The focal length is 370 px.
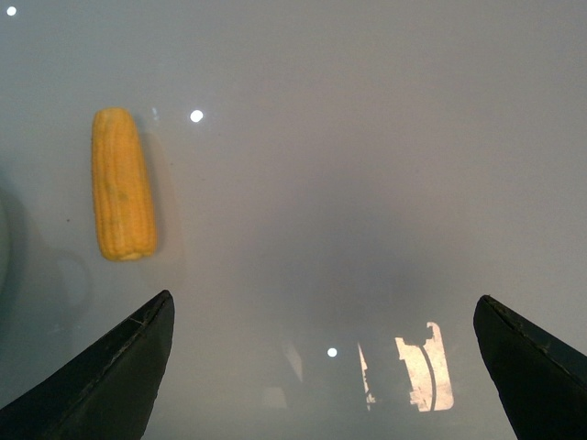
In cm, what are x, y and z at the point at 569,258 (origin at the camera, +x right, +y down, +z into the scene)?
(23.8, 3.0, 31.3)

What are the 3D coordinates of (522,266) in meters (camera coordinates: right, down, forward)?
(0.200, 0.037, 0.318)

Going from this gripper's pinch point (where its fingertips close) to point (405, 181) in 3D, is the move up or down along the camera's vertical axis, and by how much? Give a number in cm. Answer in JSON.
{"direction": "up", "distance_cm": 6.4}

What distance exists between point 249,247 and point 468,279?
203 millimetres

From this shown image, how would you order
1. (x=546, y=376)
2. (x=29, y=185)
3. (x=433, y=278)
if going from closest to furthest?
1. (x=546, y=376)
2. (x=433, y=278)
3. (x=29, y=185)

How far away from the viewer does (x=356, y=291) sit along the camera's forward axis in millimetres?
335

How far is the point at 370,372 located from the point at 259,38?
36.5 cm

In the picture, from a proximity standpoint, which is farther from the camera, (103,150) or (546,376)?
(103,150)

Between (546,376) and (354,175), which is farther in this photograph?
(354,175)

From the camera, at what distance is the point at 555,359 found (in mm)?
72

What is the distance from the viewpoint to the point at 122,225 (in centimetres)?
33.2

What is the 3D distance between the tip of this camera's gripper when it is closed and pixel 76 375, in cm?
5.9

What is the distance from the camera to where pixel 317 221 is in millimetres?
354

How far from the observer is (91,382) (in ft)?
0.217

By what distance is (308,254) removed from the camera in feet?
1.144

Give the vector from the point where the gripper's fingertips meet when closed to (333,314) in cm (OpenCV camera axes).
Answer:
(2.8, 6.0, 23.4)

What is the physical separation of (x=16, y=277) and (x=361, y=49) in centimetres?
44.6

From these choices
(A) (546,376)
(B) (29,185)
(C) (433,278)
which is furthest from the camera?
(B) (29,185)

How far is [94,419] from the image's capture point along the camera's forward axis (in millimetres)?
67

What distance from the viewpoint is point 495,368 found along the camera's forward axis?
90 millimetres

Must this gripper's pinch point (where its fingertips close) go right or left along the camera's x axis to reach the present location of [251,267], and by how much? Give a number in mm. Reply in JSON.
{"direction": "left", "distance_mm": 48}

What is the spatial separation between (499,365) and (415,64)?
35.3 cm

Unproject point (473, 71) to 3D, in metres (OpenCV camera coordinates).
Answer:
(0.179, -0.153, 0.360)

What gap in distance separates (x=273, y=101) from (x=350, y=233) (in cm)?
16.3

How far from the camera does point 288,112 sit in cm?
38.1

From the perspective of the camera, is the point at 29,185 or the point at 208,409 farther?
the point at 29,185

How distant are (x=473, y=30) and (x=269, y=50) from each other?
0.213 meters
